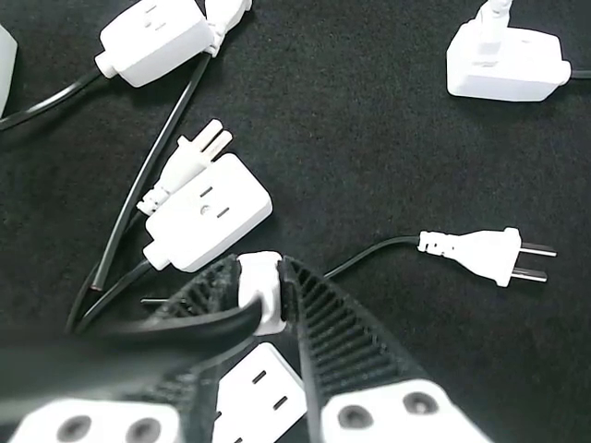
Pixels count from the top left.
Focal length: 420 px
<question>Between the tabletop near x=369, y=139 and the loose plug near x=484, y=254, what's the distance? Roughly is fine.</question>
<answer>approximately 7 cm</answer>
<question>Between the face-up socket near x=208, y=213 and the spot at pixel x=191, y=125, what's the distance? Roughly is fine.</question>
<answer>approximately 6 cm</answer>
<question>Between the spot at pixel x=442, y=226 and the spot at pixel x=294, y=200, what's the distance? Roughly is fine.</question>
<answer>approximately 7 cm</answer>
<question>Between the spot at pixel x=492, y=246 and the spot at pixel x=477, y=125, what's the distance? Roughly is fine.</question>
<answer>approximately 6 cm</answer>
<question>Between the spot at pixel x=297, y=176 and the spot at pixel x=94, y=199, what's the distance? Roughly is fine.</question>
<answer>approximately 10 cm</answer>
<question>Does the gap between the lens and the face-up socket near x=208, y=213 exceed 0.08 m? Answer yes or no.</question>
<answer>yes</answer>
